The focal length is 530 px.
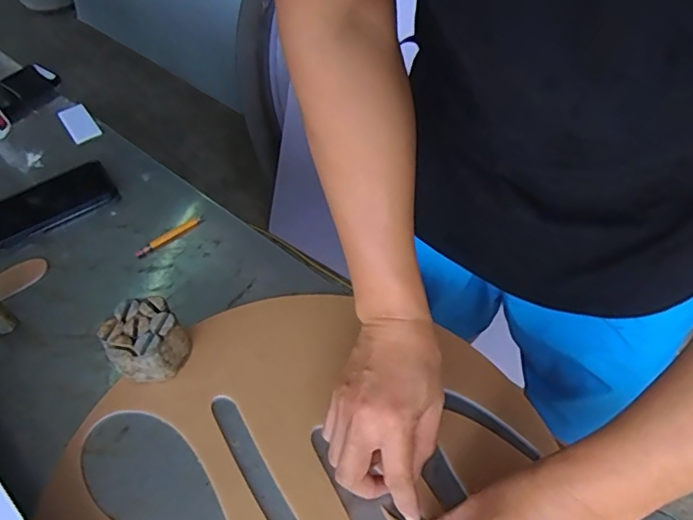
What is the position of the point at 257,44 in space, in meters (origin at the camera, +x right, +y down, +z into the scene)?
(-0.245, -0.590, 1.462)

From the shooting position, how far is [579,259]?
51.2 cm

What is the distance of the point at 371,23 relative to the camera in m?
0.38

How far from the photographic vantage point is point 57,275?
61.5 cm

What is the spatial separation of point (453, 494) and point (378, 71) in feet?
1.13

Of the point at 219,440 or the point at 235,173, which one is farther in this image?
the point at 235,173

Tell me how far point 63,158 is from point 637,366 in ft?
2.48

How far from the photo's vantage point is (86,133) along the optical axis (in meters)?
0.77

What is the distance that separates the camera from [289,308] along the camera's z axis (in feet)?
1.86

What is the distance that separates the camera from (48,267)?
61.9cm

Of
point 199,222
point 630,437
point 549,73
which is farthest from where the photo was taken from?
point 199,222

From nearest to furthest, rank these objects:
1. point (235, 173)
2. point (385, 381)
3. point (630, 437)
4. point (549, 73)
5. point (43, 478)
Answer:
point (549, 73)
point (630, 437)
point (385, 381)
point (43, 478)
point (235, 173)

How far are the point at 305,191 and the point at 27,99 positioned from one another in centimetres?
84.4

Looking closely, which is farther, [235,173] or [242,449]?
[235,173]

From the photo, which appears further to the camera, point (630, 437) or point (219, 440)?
point (219, 440)

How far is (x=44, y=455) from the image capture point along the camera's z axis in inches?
18.87

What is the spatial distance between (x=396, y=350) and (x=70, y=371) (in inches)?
13.62

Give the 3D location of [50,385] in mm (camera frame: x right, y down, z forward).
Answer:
(-299, 127, 525)

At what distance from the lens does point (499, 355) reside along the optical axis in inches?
33.78

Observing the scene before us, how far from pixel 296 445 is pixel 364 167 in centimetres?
25.2

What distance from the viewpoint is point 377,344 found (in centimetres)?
42.8

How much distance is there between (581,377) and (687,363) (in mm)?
297

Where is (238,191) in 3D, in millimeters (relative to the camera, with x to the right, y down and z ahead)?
(-340, -214, 1655)
